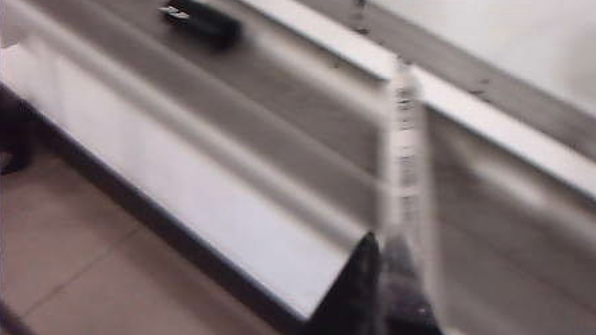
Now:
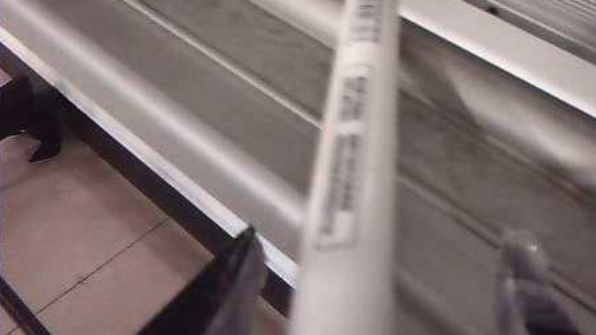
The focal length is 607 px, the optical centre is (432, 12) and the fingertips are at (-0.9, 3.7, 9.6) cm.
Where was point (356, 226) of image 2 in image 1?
[424, 249]
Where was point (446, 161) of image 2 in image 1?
[457, 202]
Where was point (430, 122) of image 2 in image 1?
[445, 175]
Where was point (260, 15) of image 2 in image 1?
[320, 98]
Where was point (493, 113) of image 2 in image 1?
[486, 169]
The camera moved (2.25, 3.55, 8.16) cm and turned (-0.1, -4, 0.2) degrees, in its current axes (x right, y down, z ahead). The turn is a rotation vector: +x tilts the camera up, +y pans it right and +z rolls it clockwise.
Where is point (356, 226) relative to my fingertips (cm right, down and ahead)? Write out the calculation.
Match in image 1: (424, 249)
Lens distortion: small
Without the rotation = (424, 249) rotated by (0.1, 4, -0.2) degrees = (467, 248)
Disparity in x = 467 - 356 = 111 px
Pixels from centre = 467 - 432 = 35 px
Depth = (focal length * move right - pixels from centre * move ahead) / disparity = (607 * 2.25 - 35 * 8.16) / 111 = (1365.75 - 285.6) / 111 = 1080.15 / 111 = 9.7 cm
Right of the camera = (x - centre x) * depth / focal length = (356 - 432) * 9.7 / 607 = -1.2 cm
Down from the camera = (y - centre y) * depth / focal length = (226 - 12) * 9.7 / 607 = 3.4 cm
From the fingertips = (right, down, depth) - fingertips = (-1.2, 3.4, 9.7) - (-0.9, 3.7, 9.6) = (-0.3, -0.3, 0.1) cm
Between the fingers? yes
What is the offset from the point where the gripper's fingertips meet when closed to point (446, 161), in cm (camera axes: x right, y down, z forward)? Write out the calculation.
Match in image 1: (457, 202)
Lens distortion: small
Without the rotation = (457, 202) rotated by (0.1, 4, -0.2) degrees = (500, 202)
Disparity in x = 500 - 446 = 54 px
Pixels from centre = 500 - 432 = 68 px
Depth = (focal length * move right - pixels from centre * move ahead) / disparity = (607 * 2.25 - 68 * 8.16) / 54 = (1365.75 - 554.88) / 54 = 810.87 / 54 = 15.0 cm
Right of the camera = (x - centre x) * depth / focal length = (446 - 432) * 15.0 / 607 = 0.3 cm
Down from the camera = (y - centre y) * depth / focal length = (161 - 12) * 15.0 / 607 = 3.7 cm
From the fingertips = (right, down, depth) - fingertips = (0.3, 3.7, 15.0) - (-0.9, 3.7, 9.6) = (1.2, 0.0, 5.4) cm
Between the fingers? no
